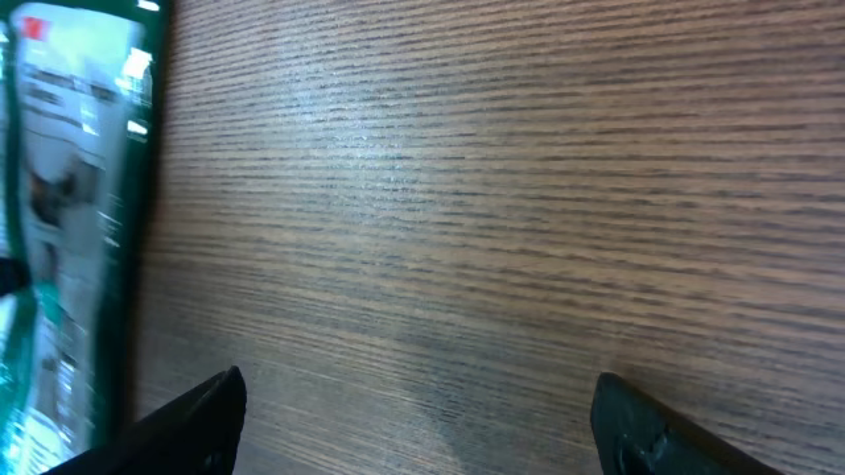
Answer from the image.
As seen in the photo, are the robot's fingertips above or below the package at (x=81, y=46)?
below
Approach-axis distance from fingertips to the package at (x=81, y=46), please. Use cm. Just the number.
11.3
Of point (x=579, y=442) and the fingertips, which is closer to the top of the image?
the fingertips
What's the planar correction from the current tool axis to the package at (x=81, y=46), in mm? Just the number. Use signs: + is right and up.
(-136, 70)
